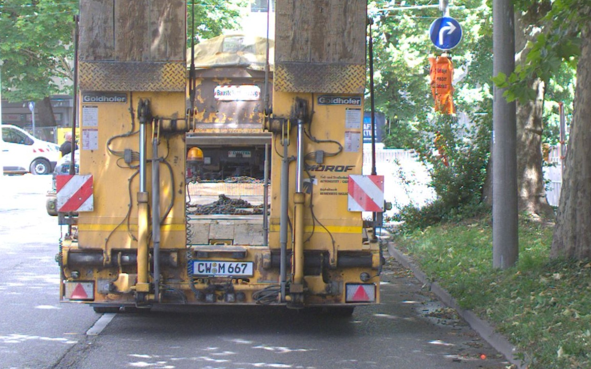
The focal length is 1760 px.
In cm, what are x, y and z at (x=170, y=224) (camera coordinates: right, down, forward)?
(-95, 30, 1328)

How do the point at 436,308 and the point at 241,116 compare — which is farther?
the point at 241,116

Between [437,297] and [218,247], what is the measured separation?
4.70 m

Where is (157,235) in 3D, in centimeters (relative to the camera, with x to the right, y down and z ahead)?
(-103, 38, 1315)

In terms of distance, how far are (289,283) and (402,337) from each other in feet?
3.99

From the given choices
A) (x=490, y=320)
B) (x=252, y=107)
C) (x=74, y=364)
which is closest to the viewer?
(x=74, y=364)

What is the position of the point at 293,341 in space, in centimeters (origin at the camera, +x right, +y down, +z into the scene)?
(-1, 122, 1384)

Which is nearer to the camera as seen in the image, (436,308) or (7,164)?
(436,308)

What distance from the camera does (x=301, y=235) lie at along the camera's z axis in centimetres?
1330

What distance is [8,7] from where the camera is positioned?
5914 cm

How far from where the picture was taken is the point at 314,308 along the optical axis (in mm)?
13295

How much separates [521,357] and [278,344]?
2072mm

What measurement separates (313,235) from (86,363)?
6.82ft

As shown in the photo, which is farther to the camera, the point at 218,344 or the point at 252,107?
the point at 252,107

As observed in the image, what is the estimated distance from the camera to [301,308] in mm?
13333

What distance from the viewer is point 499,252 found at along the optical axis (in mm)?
20945

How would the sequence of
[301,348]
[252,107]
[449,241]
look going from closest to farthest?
[301,348] < [449,241] < [252,107]

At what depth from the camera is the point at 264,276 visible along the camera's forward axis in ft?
44.6

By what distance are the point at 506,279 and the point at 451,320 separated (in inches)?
53.2

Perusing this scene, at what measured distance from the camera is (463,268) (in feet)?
61.8

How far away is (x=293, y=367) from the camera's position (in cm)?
1232

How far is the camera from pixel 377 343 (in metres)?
13.7

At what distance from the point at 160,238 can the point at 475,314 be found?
11.4 ft
